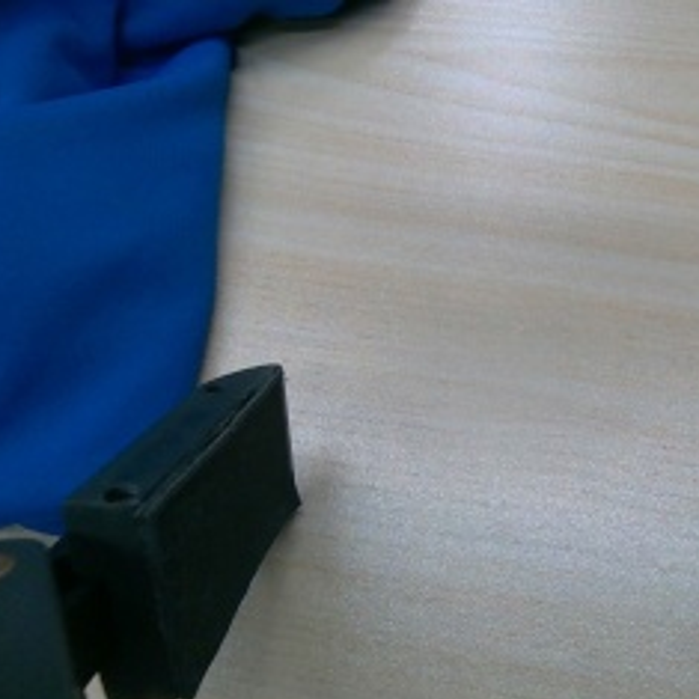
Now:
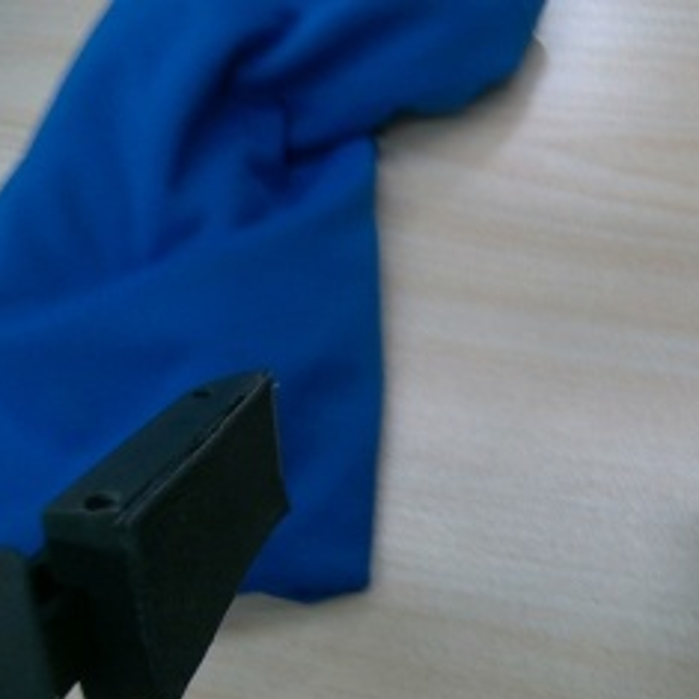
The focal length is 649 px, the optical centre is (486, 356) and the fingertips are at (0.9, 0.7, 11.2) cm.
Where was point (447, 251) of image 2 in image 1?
[303, 161]
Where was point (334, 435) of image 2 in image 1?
[136, 345]
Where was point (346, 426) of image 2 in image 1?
[154, 336]
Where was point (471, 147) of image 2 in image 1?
[341, 58]
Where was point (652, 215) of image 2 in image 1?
[536, 127]
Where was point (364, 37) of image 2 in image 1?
out of view
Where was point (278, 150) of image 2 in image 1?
[106, 35]
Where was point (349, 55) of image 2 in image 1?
out of view
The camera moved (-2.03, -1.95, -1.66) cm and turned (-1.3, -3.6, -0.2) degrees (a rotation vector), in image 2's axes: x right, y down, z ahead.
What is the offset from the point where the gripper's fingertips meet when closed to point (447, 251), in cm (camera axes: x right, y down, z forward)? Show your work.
Same point in image 1: (303, 161)
Lens distortion: small
With the camera's turn undone = (303, 161) rotated by (1.3, 3.6, 0.2) degrees = (346, 147)
Parallax in y = 147 - 251 = -104 px
Pixels from centre = 147 - 356 = -209 px
Depth = (focal length * move down - pixels from centre * move ahead) / parallax = (649 * (-1.95) - (-209) * (-1.66)) / (-104) = (-1265.55 - 346.94) / (-104) = -1612.49 / (-104) = 15.5 cm
Right of the camera = (x - centre x) * depth / focal length = (447 - 486) * 15.5 / 649 = -0.9 cm
Down from the camera = (y - centre y) * depth / focal length = (251 - 356) * 15.5 / 649 = -2.5 cm
Offset = (right, down, depth) - fingertips = (-0.9, -2.5, 15.5) - (0.9, 0.7, 11.2) = (-1.8, -3.2, 4.3) cm
Between the fingers? no
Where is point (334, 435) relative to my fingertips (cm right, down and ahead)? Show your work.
Same point in image 1: (136, 345)
Lens distortion: small
With the camera's turn undone = (136, 345) rotated by (1.3, 3.6, 0.2) degrees = (187, 330)
Parallax in x = 187 - 334 = -147 px
Pixels from centre = 187 - 486 = -299 px
Depth = (focal length * move right - pixels from centre * move ahead) / parallax = (649 * (-2.03) - (-299) * (-1.66)) / (-147) = (-1317.47 - 496.34) / (-147) = -1813.81 / (-147) = 12.3 cm
Right of the camera = (x - centre x) * depth / focal length = (334 - 486) * 12.3 / 649 = -2.9 cm
Down from the camera = (y - centre y) * depth / focal length = (435 - 356) * 12.3 / 649 = 1.5 cm
Offset = (right, down, depth) - fingertips = (-2.9, 1.5, 12.3) - (0.9, 0.7, 11.2) = (-3.8, 0.8, 1.1) cm
Between the fingers? maybe
